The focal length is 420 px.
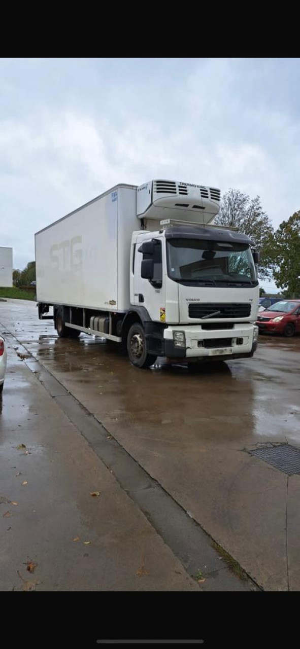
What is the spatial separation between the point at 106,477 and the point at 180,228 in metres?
5.38

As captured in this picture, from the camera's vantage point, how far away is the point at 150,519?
325 centimetres

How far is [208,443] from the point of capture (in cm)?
478

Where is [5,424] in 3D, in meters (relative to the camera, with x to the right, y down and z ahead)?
(-1.85, 1.28, 5.36)

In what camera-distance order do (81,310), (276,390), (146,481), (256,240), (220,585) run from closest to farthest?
(220,585) → (146,481) → (276,390) → (81,310) → (256,240)

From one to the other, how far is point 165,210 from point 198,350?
3.17 m

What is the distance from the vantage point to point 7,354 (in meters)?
10.9

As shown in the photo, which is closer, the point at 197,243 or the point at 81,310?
the point at 197,243

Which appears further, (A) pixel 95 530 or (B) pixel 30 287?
(B) pixel 30 287

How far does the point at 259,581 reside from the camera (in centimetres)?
254

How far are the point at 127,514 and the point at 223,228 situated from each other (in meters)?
6.96

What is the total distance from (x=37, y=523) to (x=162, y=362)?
710 cm

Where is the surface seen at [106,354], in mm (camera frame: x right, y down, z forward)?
(-1166, 803, 11305)

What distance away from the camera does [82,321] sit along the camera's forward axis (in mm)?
12297

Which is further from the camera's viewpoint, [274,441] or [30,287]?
[30,287]

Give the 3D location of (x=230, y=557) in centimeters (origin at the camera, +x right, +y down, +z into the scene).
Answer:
(54, 155, 278)

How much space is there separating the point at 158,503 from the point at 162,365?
20.2ft

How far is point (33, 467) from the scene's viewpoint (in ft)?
13.5

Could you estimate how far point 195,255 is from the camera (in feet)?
26.5

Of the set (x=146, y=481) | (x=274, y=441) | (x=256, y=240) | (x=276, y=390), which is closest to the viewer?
(x=146, y=481)

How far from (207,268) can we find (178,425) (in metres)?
3.69

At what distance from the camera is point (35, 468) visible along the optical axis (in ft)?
13.4

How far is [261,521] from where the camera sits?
3.22m
